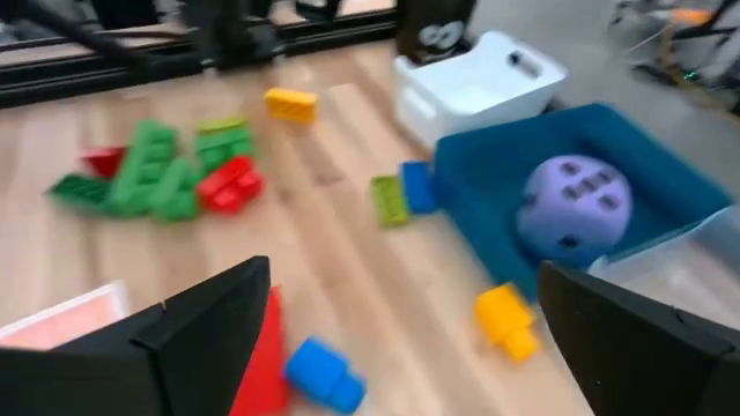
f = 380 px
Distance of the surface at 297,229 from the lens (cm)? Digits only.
39.6

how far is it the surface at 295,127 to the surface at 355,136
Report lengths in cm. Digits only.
8.2

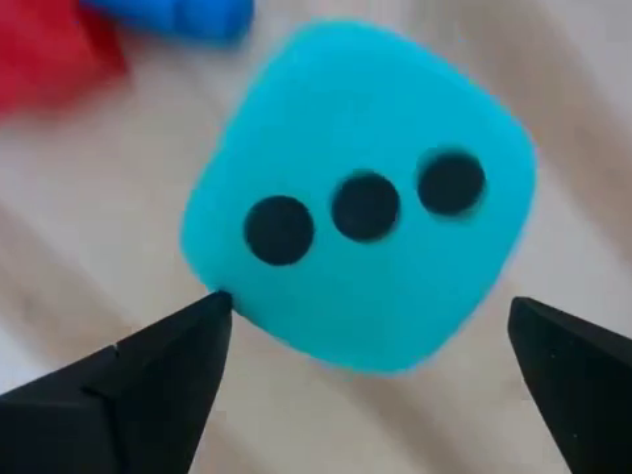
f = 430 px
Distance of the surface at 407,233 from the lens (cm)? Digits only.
10.9

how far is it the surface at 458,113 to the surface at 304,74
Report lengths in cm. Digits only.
3.9

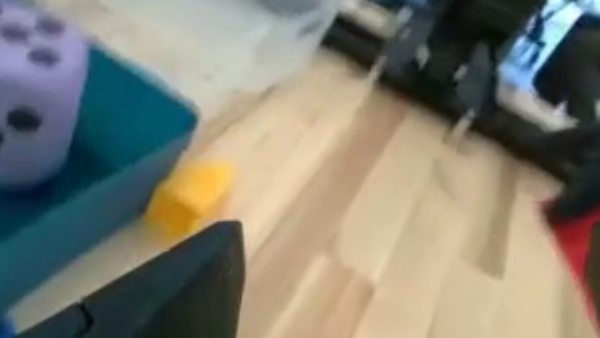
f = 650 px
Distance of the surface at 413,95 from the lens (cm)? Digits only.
67.9

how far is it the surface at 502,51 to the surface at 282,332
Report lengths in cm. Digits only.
41.8

